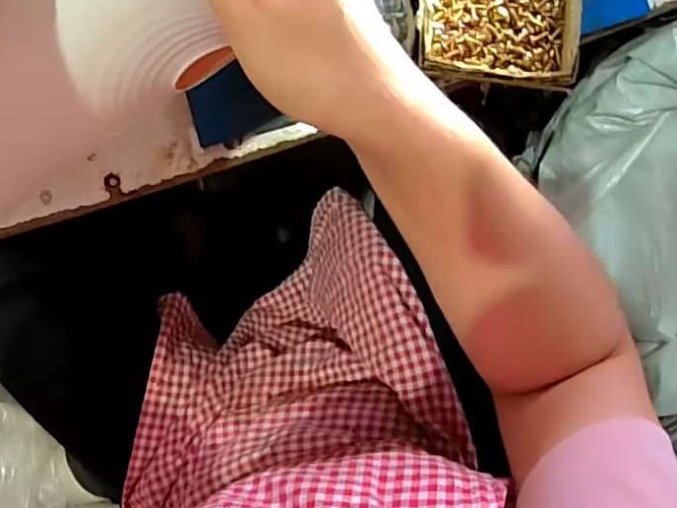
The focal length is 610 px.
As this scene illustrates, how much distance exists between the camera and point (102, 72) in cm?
24.2

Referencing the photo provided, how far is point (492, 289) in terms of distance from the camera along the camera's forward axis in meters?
0.30

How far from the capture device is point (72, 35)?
0.22m

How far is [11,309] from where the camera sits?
1.572 ft

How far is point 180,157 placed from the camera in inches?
17.57

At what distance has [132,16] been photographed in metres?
0.23

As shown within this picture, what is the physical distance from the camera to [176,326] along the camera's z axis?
0.58 metres

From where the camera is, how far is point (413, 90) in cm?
23.1
